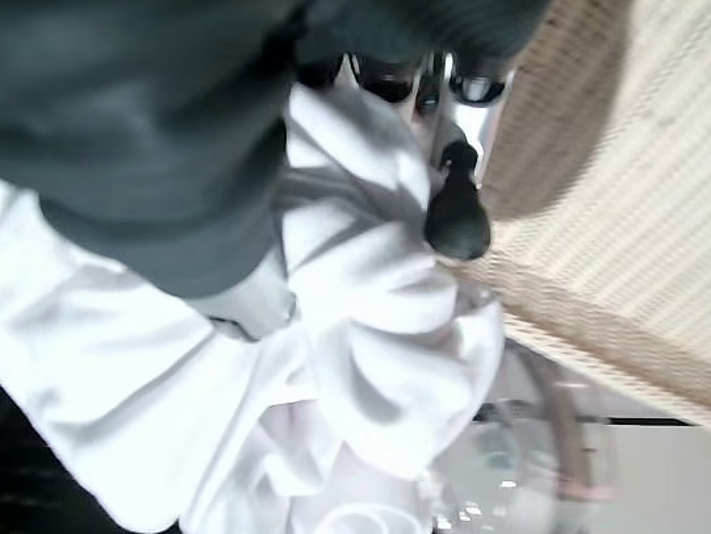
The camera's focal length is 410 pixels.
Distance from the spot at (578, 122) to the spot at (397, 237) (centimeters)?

22.1 centimeters.

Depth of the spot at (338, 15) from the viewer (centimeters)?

6.9 centimeters.

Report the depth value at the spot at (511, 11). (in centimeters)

7.6 centimeters.

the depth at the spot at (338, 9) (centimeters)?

6.7 centimeters.

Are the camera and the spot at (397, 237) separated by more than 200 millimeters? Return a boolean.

False

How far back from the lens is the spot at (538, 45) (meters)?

0.242 meters.

